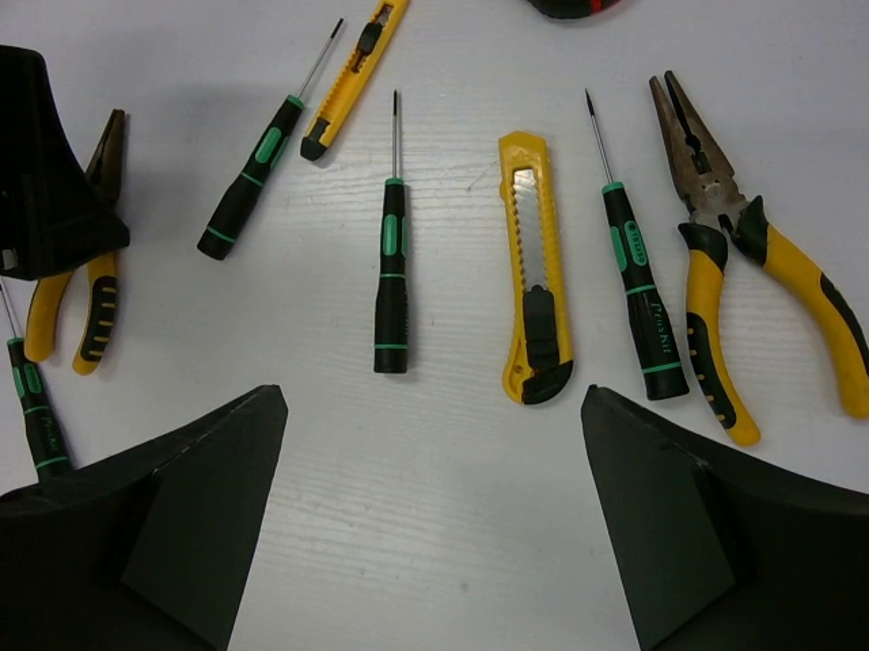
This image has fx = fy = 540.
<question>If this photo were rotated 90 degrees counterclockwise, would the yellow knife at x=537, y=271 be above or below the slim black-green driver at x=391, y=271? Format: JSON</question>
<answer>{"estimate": "above"}</answer>
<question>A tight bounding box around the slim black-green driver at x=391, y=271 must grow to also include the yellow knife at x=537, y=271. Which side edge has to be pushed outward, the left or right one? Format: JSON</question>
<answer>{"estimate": "right"}</answer>
